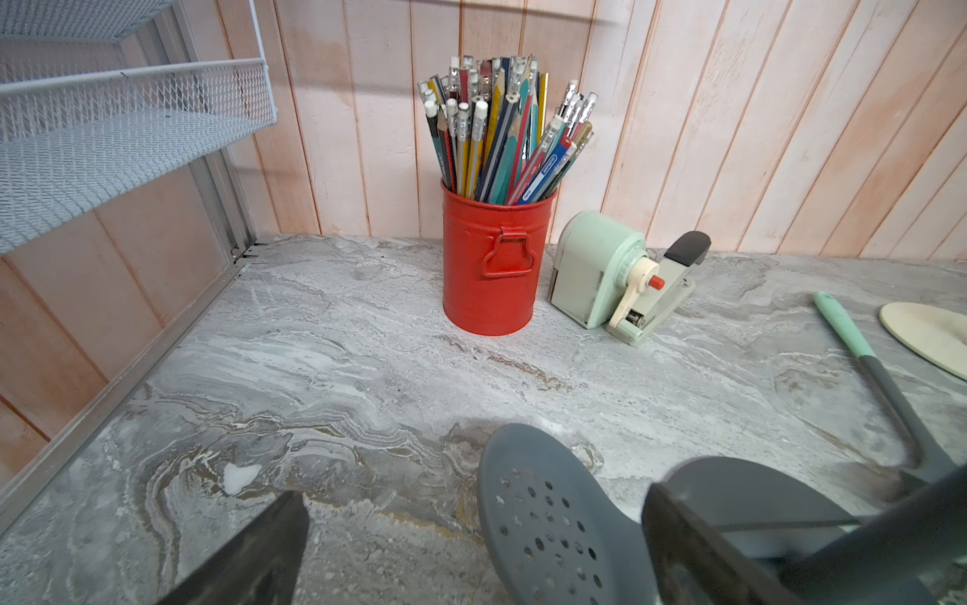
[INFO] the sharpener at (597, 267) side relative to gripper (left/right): right
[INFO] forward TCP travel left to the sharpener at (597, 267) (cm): 20.6
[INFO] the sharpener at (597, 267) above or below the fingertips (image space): above
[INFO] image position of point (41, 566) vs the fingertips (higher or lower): lower
